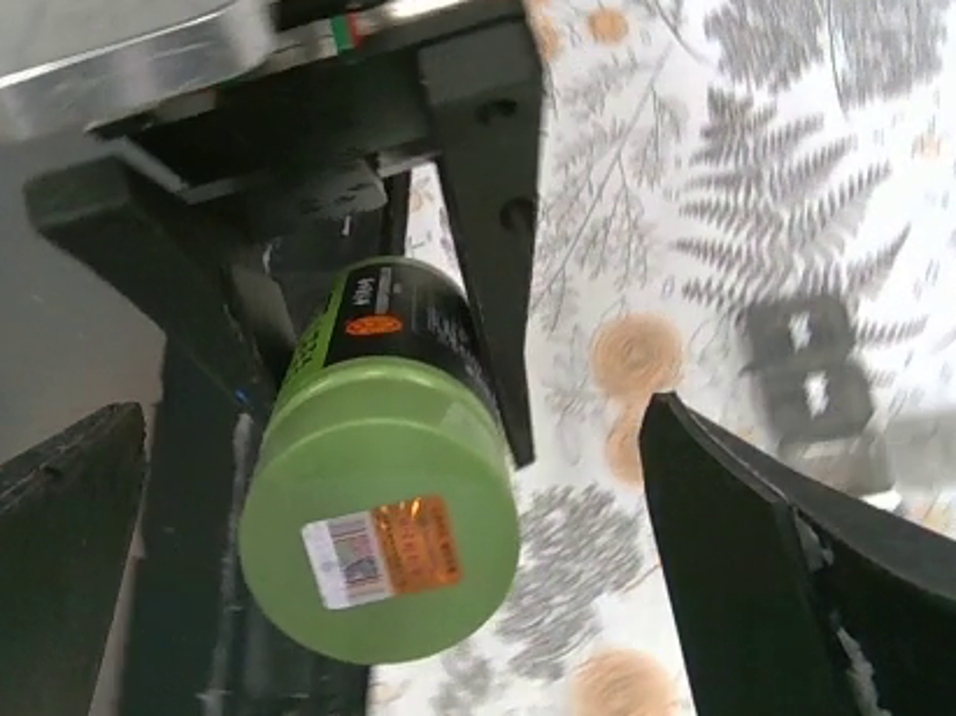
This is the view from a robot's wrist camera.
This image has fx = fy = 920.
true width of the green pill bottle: 4.6 cm
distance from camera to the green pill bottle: 16.0 cm
